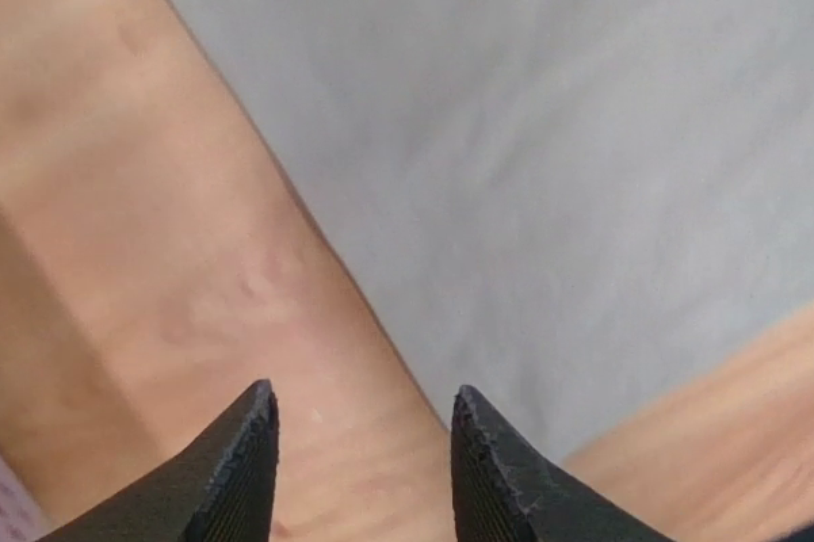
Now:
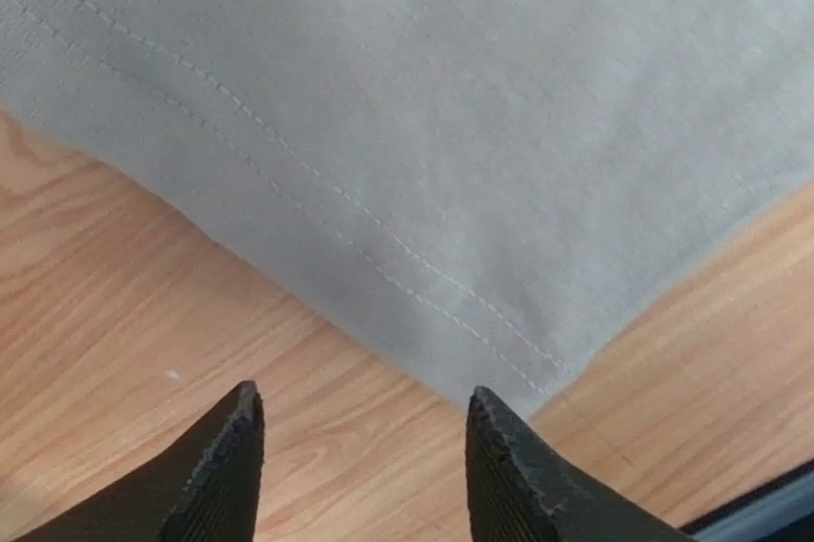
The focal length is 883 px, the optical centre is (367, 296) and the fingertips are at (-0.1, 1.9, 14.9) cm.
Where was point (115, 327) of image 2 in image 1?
[299, 372]
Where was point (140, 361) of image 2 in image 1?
[301, 400]
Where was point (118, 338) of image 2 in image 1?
[296, 380]
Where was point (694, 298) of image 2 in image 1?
[625, 441]
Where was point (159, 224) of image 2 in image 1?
[352, 313]
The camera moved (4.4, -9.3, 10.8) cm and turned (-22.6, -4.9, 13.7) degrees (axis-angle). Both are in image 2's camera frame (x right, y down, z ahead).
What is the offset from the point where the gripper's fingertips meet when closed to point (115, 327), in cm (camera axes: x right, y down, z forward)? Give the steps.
Match in image 1: (299, 372)
Lens distortion: small
Corrected for the turn = (299, 372) rotated by (22.6, 4.9, -13.7) degrees = (351, 24)
Parallax in y = 24 - 327 = -303 px
Pixels from centre = 24 - 296 = -272 px
Depth = (focal length × move down - pixels from centre × move ahead) / parallax = (883 × (-9.3) - (-272) × 10.8) / (-303) = (-8211.9 - (-2937.6)) / (-303) = -5274.3 / (-303) = 17.4 cm
Right of the camera = (x - centre x) × depth / focal length = (115 - 367) × 17.4 / 883 = -5.0 cm
Down from the camera = (y - centre y) × depth / focal length = (327 - 296) × 17.4 / 883 = 0.6 cm
Offset = (right, down, depth) - fingertips = (-5.0, 0.6, 17.4) - (-0.1, 1.9, 14.9) = (-4.9, -1.3, 2.5) cm
Would closing now pinch that exact spot? no
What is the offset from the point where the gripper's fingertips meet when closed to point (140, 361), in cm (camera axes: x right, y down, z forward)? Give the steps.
Match in image 1: (301, 400)
Lens distortion: small
Corrected for the turn = (301, 400) rotated by (22.6, 4.9, -13.7) degrees = (360, 52)
Parallax in y = 52 - 361 = -309 px
Pixels from centre = 52 - 296 = -244 px
Depth = (focal length × move down - pixels from centre × move ahead) / parallax = (883 × (-9.3) - (-244) × 10.8) / (-309) = (-8211.9 - (-2635.2)) / (-309) = -5576.7 / (-309) = 18.0 cm
Right of the camera = (x - centre x) × depth / focal length = (140 - 367) × 18.0 / 883 = -4.6 cm
Down from the camera = (y - centre y) × depth / focal length = (361 - 296) × 18.0 / 883 = 1.3 cm
Offset = (right, down, depth) - fingertips = (-4.6, 1.3, 18.0) - (-0.1, 1.9, 14.9) = (-4.5, -0.6, 3.1) cm
Would closing now pinch that exact spot? no
